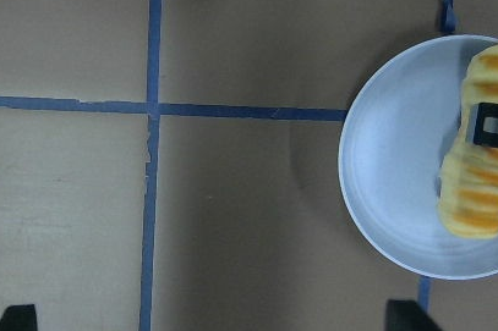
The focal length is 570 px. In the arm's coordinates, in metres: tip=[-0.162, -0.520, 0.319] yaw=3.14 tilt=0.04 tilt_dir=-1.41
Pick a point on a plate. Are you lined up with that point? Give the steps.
Plate: pixel (400, 126)
Going straight down, the gripper lands at: (181, 153)
Error right in the image ~ 0.186 m
Error up in the image ~ 0.021 m
Image right, in the arm's axes = (cos(yaw), sin(yaw)) = (cos(3.14), sin(3.14)) = (-1.000, 0.002)
Image up, in the arm's axes = (-sin(yaw), cos(yaw)) = (-0.002, -1.000)
Move = error right * image right + error up * image up = 0.186 * (-1.000, 0.002) + 0.021 * (-0.002, -1.000) = (-0.186, -0.021) m
Target = tip + move = (-0.162, -0.520) + (-0.186, -0.021) = (-0.348, -0.541) m
Length of the move = sqrt((-0.186)**2 + (-0.021)**2) = 0.187 m
Lined up (within 0.02 m)? 0.187 >= 0.02, so no
